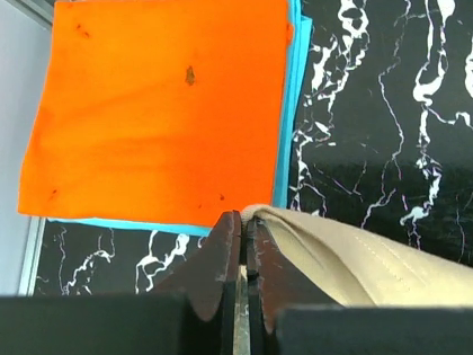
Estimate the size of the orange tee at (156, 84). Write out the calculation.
Physical size ≈ 19.6 cm
Edges: (149, 221), (161, 0)
Size in the image = √((161 − 149)² + (221 − 0)²) = 221 px
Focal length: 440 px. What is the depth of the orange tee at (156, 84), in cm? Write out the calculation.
Distance = focal length × physical size / size in the image = 440 × 19.6 / 221 = 39.0 cm
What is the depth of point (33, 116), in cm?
45.7
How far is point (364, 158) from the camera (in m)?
0.36
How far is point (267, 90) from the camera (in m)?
0.35
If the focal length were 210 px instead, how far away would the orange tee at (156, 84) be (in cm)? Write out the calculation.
Distance = focal length × physical size / size in the image = 210 × 19.6 / 221 = 18.6 cm
